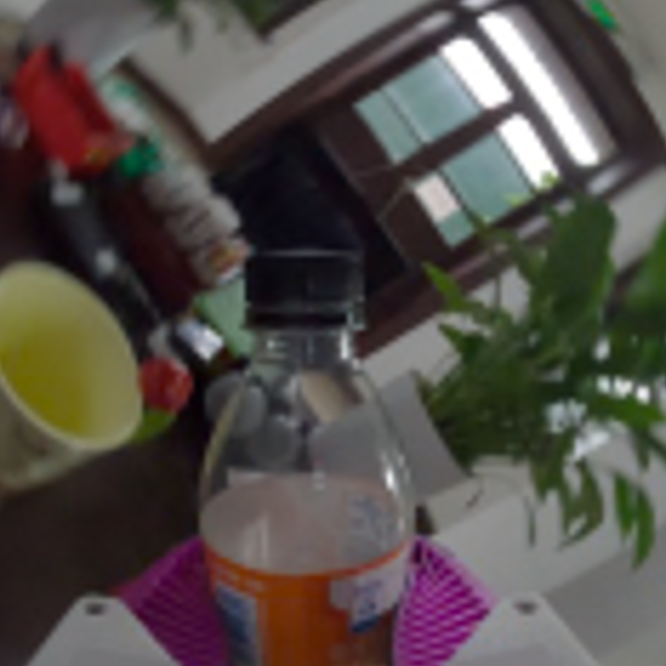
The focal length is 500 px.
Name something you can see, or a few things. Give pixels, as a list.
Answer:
- yellow cup [42,372]

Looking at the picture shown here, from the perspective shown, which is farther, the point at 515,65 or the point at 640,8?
the point at 515,65

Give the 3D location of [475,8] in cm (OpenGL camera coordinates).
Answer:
(108.7, 237.8, -298.2)

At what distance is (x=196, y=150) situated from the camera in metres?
3.54

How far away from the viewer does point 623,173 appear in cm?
316.8

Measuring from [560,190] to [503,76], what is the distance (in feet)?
3.25

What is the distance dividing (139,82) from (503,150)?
274.9cm

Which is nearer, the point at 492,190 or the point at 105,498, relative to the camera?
the point at 105,498

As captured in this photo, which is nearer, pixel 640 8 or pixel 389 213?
pixel 640 8

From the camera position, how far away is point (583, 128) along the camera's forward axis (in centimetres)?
331.8

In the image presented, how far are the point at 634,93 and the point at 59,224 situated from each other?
3774 mm

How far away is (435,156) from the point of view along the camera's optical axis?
3620 millimetres

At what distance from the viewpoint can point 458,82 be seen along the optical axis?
11.015ft

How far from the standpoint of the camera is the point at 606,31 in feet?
8.63

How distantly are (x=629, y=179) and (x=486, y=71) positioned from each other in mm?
1355

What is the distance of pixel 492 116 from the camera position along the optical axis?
11.212ft

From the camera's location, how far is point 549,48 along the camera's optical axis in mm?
3115

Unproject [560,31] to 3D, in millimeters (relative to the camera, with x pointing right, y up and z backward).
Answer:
(1795, 2304, -3001)
